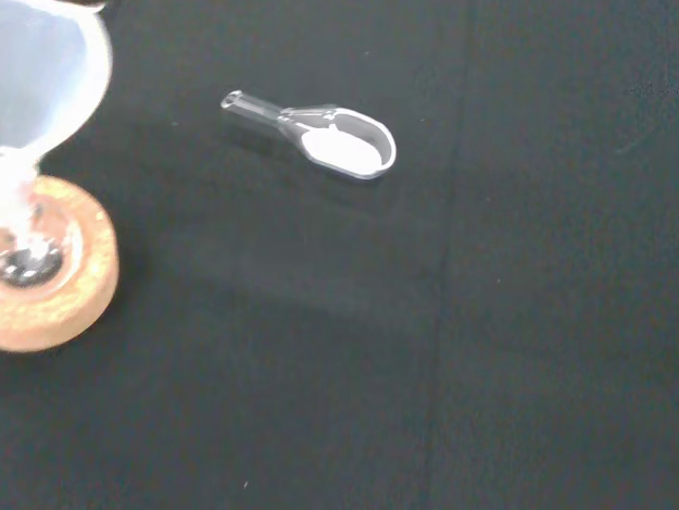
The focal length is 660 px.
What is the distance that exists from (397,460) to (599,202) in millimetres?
220

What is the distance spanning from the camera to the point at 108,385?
0.320m

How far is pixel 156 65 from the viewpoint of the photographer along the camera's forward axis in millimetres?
402

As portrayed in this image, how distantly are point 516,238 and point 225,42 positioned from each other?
219 mm

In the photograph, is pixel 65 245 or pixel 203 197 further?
pixel 203 197

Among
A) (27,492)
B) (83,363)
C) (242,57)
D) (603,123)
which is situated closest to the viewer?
(27,492)

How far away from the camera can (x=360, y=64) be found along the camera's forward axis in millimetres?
438

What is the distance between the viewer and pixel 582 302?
1.311 ft

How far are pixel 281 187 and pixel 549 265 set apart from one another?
0.554 ft

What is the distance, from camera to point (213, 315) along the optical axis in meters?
0.346

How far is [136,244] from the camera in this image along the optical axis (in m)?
0.352

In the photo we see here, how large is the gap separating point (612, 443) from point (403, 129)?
220 mm

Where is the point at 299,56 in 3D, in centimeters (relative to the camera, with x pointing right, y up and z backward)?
(-2.6, 12.8, -42.9)

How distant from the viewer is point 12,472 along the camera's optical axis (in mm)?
296

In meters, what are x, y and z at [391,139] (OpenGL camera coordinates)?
(0.032, 0.070, -0.402)

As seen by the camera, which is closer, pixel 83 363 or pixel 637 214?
pixel 83 363

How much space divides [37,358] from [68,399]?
0.025 meters

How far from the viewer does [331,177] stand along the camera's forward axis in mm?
397

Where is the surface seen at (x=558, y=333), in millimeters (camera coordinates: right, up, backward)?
(128, -46, -387)

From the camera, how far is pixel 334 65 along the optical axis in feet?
1.420

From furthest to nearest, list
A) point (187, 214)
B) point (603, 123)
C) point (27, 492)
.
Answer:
point (603, 123), point (187, 214), point (27, 492)

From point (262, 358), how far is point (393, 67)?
8.61 inches

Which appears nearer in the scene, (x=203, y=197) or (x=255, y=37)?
(x=203, y=197)
